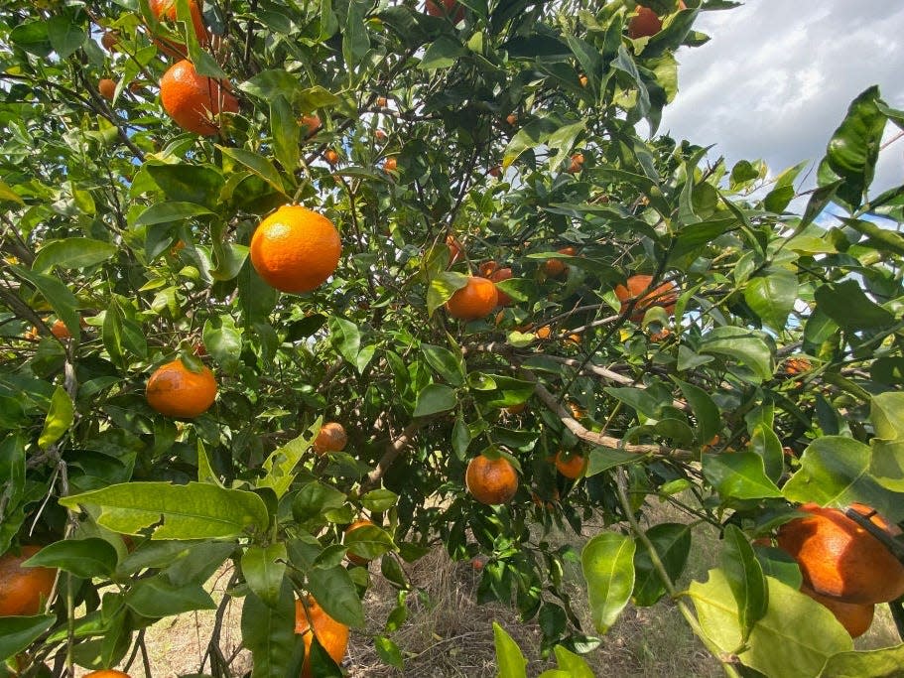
**Between the green leaf seen at (176,510) and the ripe orange seen at (296,249), how far is it? Measure in inches. Format: JSON**
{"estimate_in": 8.2}

**Between point (502,479) and point (770,271), how far is it? Measure in inches. Format: JSON**
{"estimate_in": 13.1}

**Between point (858,559) and point (840,473), how far is it? Measure in inches. Format: JSON**
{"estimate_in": 3.6}

**Which is the closer of the two, the green leaf seen at (176,510) or the ripe orange seen at (296,249)? Format: JSON**
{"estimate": "green leaf"}

**Estimate depth: point (770,271). Measure in inches. Format: JSON**
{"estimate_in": 19.1}

**I'd like the distance from the camera to point (840,473). Measure in inches. Format: JSON**
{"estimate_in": 13.5}

**Can you tell how far point (858,559) is from the camera? Measure in inches. Format: JSON**
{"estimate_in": 15.3}

**10in — is point (502,479) closer than that to the camera? Format: JSON**
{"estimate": false}

